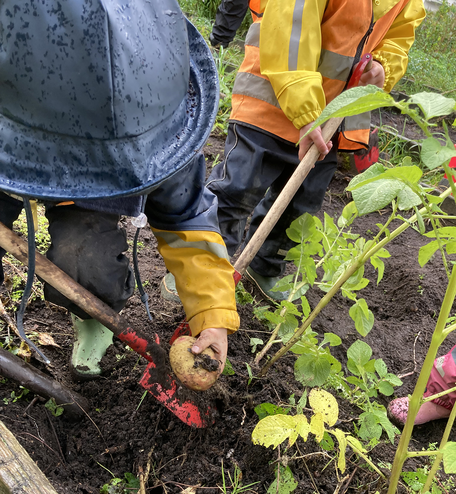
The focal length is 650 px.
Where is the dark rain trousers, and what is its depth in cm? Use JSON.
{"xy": [261, 189], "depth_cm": 156.6}
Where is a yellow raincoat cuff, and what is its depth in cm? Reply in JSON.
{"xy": [214, 320], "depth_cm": 119.7}
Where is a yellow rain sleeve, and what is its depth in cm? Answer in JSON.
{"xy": [201, 277], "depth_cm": 121.3}
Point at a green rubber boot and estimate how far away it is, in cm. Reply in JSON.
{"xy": [88, 348], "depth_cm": 128.5}
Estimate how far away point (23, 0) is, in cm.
90.7
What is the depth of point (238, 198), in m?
1.548
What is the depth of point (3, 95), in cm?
94.7
